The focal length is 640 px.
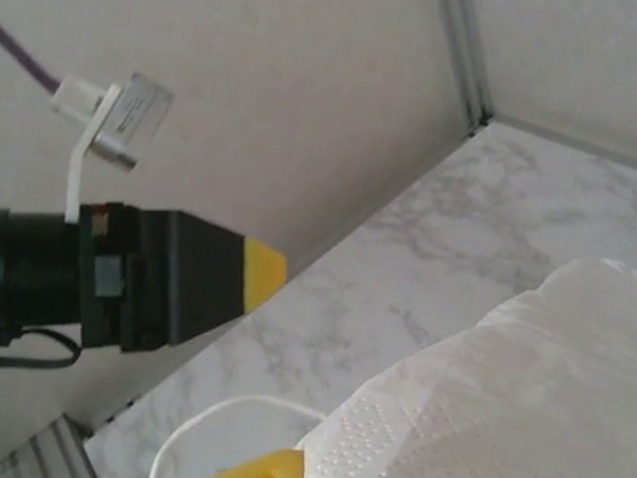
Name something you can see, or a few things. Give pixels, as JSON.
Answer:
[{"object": "napkin", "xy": [558, 464]}]

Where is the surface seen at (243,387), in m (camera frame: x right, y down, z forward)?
(-0.086, 0.170, 0.726)

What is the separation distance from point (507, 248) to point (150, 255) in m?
0.551

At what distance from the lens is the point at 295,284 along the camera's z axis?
0.821 meters

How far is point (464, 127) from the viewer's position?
0.979 m

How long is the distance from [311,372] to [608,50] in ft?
1.627

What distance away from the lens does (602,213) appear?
0.734 metres

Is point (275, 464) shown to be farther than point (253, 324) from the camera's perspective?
No

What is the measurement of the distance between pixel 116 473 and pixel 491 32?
0.730 metres

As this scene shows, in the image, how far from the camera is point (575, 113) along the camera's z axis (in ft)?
2.738

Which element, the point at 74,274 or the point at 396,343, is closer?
the point at 74,274

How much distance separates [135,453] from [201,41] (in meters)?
0.466

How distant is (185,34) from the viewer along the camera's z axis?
26.73 inches

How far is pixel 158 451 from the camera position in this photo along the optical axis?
699 mm

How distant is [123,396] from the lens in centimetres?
79.9

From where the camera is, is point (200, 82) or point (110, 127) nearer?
point (110, 127)

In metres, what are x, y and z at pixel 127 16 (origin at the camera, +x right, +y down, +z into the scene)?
(-0.193, -0.225, 0.636)

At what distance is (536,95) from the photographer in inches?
34.44
